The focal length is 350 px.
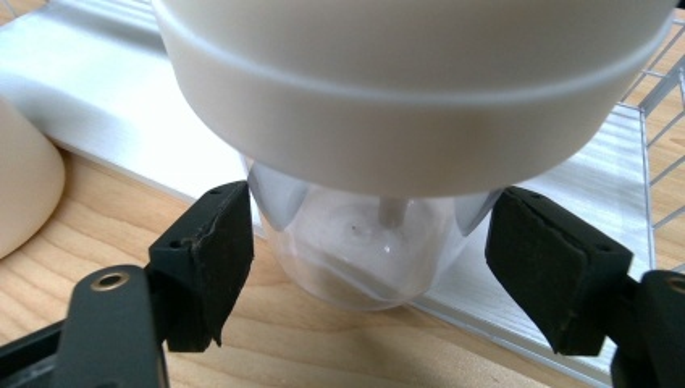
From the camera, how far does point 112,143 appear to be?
0.174m

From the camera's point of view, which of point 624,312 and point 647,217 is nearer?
point 624,312

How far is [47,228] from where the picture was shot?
6.42 inches

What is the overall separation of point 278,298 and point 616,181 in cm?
16.2

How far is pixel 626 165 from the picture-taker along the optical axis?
6.60 inches

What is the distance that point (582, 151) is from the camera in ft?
0.566

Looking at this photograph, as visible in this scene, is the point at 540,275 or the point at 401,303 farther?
the point at 401,303

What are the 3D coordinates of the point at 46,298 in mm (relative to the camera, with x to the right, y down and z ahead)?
(-123, 43, 144)

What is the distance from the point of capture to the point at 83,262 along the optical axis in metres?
0.154

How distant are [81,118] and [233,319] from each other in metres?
0.137

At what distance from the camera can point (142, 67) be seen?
0.683ft

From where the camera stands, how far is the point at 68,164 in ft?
0.609

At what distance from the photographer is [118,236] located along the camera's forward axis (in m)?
0.161

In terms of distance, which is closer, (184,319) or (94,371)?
(94,371)

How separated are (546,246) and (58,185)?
8.01 inches

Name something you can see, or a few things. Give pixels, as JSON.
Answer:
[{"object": "small clear container", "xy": [367, 243]}, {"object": "wide white lid", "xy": [404, 97]}]

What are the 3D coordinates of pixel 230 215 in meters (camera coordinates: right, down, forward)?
(-0.027, 0.005, 0.084)

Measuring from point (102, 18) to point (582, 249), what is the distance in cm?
30.3
